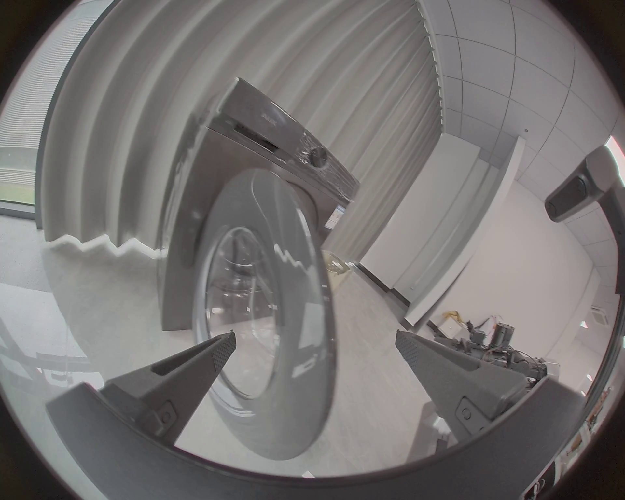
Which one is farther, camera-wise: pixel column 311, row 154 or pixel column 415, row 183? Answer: It would be pixel column 415, row 183.
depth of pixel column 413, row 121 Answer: I'd say 143.4 centimeters.
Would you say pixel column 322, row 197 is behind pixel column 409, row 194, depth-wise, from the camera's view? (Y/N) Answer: N
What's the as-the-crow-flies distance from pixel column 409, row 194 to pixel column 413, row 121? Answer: I'd say 121.7 centimeters.
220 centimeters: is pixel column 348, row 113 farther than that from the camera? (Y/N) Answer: N
